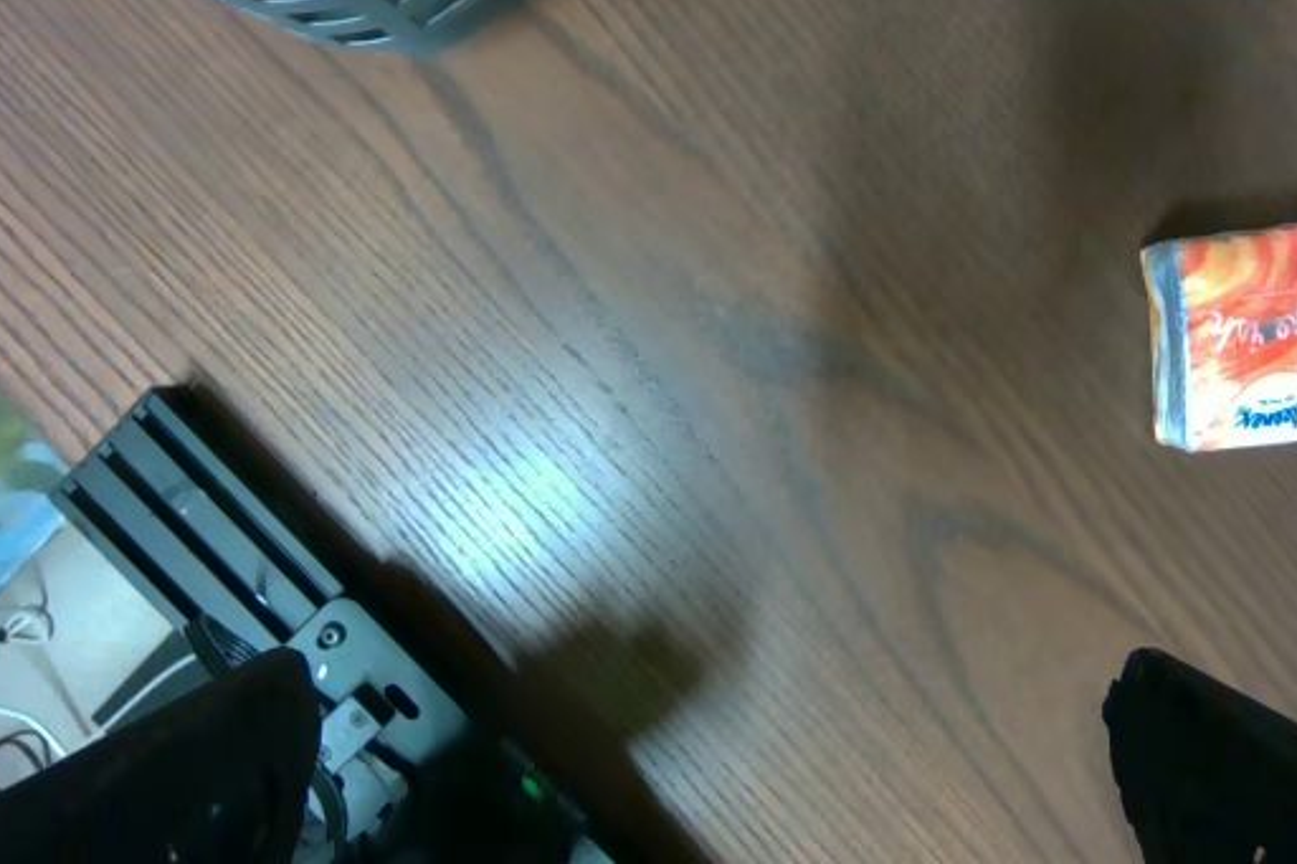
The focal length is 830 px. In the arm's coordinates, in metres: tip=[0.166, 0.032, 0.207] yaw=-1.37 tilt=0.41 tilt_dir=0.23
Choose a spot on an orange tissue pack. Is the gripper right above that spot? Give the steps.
Orange tissue pack: pixel (1237, 285)
Spot straight below the gripper: (709, 469)
Gap right in the picture ≈ 0.175 m
Gap up in the picture ≈ 0.068 m
Picture right, in the arm's axes = (cos(yaw), sin(yaw)) = (cos(-1.37), sin(-1.37)) = (0.199, -0.980)
Picture up, in the arm's axes = (-sin(yaw), cos(yaw)) = (0.980, 0.199)
Move = gap right · picture right + gap up · picture up = 0.175 · (0.199, -0.980) + 0.068 · (0.980, 0.199) = (0.101, -0.158) m
Goal = tip + move = (0.166, 0.032) + (0.101, -0.158) = (0.267, -0.126) m
Distance to move = √(0.101² + (-0.158)²) = 0.188 m
Lined up (within 0.02 m)? 0.188 ≥ 0.02, so no
